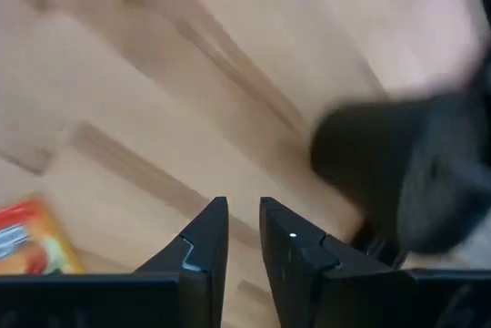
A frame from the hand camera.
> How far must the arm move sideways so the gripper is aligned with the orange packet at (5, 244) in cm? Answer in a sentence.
In the left-right direction, the orange packet at (5, 244) is displaced from the claw by 14cm to the left.
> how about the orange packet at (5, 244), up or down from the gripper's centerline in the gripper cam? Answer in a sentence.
In my own camera frame, to point at the orange packet at (5, 244) I have to go down.
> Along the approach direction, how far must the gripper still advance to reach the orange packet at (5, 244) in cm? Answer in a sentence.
In the pointing direction, the distance still to close between the jaws and the orange packet at (5, 244) is 5cm.
